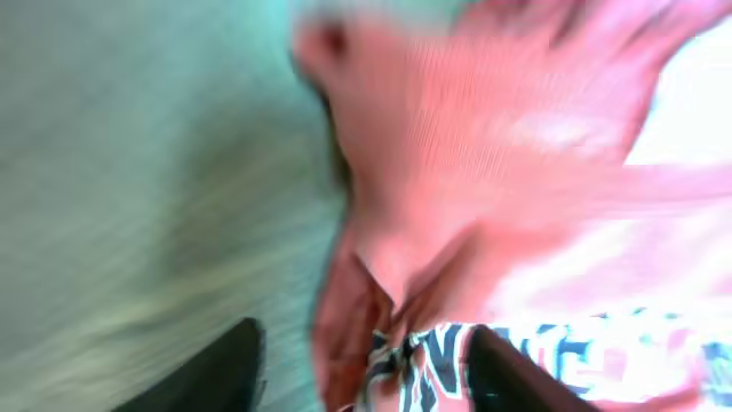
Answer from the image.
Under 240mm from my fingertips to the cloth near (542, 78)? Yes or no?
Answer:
yes
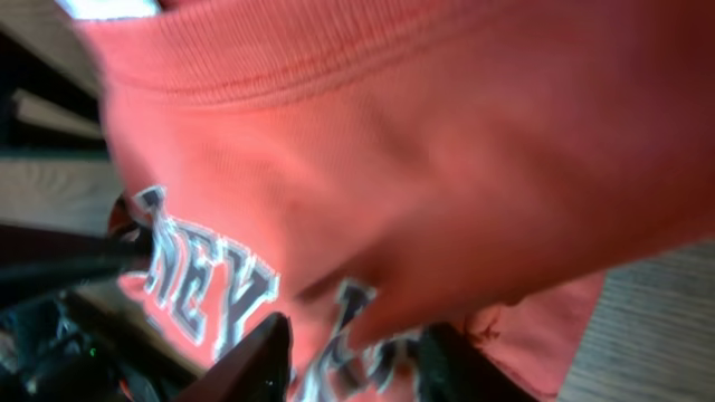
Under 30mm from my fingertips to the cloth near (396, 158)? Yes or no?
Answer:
no
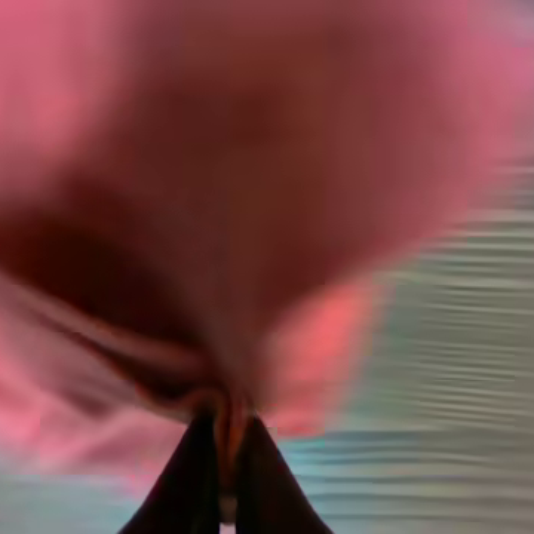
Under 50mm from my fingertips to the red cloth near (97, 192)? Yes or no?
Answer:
no
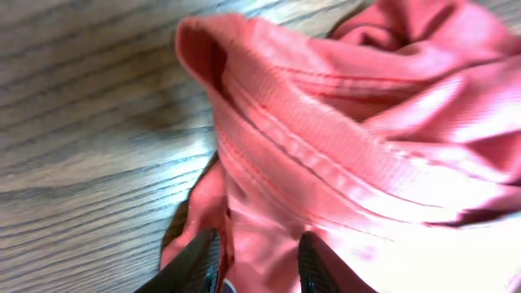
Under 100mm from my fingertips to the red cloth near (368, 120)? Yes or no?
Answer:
yes
